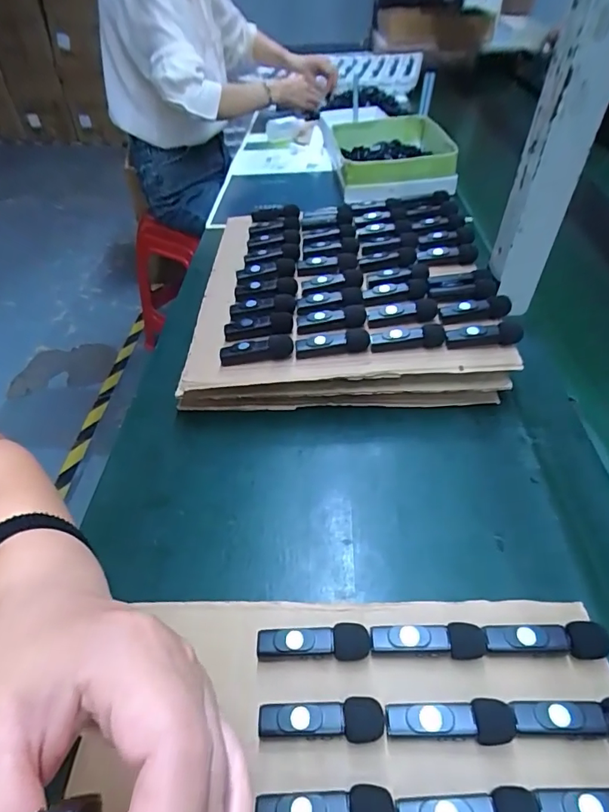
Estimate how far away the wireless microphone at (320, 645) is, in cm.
27.3
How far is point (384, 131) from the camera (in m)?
0.731
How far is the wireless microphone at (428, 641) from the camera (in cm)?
26.9
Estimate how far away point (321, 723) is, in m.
0.236
